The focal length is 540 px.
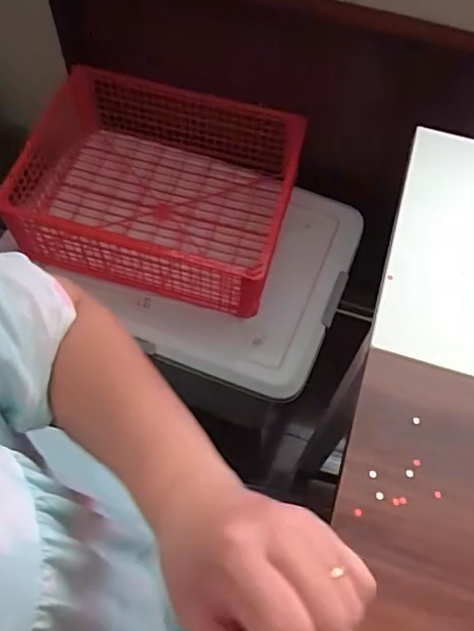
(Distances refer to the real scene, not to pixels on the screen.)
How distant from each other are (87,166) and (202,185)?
222mm

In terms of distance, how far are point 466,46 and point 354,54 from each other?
160mm

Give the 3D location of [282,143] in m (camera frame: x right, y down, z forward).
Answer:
(0.084, -0.322, 1.019)

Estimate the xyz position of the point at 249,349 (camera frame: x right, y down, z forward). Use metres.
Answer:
(0.021, 0.059, 0.933)

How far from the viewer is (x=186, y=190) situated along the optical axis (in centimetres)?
107.2

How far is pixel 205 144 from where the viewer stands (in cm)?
104.7

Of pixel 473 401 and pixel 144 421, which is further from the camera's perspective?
pixel 473 401

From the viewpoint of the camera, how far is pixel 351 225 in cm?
102.8

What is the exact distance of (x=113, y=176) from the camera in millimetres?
1054

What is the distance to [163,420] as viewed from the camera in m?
0.334

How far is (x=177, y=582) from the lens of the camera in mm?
244

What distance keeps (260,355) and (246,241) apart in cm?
23.8

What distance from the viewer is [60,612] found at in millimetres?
280

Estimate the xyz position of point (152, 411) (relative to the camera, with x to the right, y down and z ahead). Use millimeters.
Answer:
(-54, 61, 340)

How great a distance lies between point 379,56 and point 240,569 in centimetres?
83.7

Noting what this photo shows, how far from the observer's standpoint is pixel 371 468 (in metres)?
0.411

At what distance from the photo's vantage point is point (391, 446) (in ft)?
1.378

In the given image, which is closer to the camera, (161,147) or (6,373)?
(6,373)

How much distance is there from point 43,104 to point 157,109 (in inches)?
8.89

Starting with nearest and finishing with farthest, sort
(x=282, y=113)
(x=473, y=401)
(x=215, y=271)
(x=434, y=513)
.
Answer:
1. (x=434, y=513)
2. (x=473, y=401)
3. (x=215, y=271)
4. (x=282, y=113)

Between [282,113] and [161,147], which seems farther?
[161,147]

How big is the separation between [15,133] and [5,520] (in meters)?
1.007

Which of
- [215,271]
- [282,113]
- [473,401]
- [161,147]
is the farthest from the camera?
[161,147]
